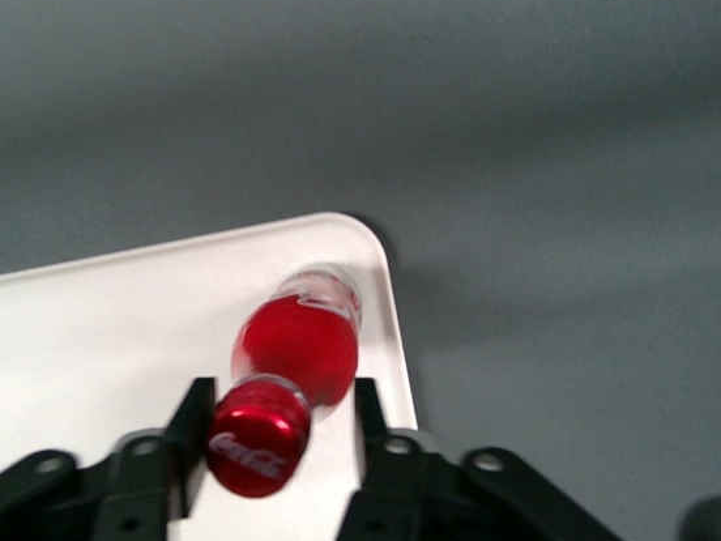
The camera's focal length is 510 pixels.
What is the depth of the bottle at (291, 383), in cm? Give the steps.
Physical size ≈ 4.0 cm
Edge pixels: (234, 346), (331, 409)
Apparent size = sqrt((331 - 234)^2 + (409 - 346)^2) = 116 px
Depth = focal length * physical size / apparent size = 510 * 4.0 / 116 = 17.6 cm
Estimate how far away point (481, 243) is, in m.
0.296
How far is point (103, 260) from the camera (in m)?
0.324
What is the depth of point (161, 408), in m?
0.326
